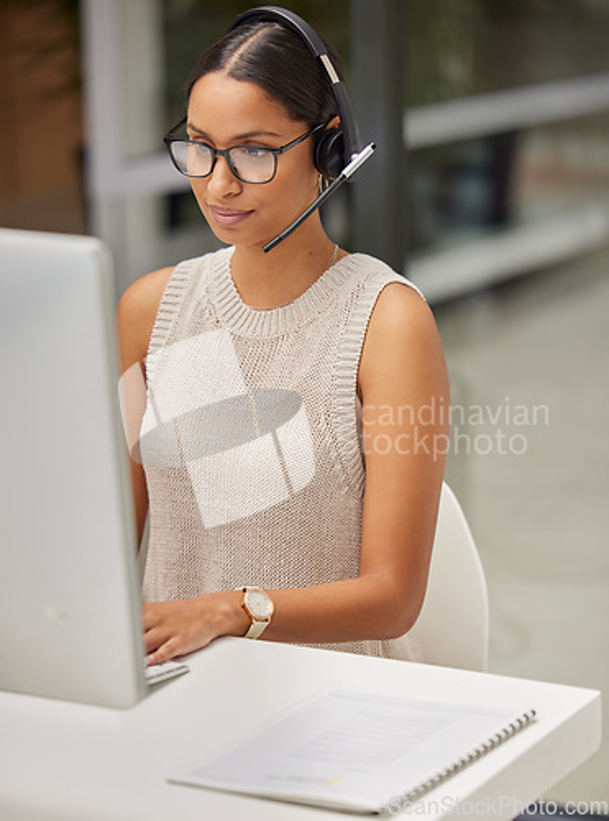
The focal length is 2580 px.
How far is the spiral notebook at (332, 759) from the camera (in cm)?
235.9
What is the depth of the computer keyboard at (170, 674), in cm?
251.8
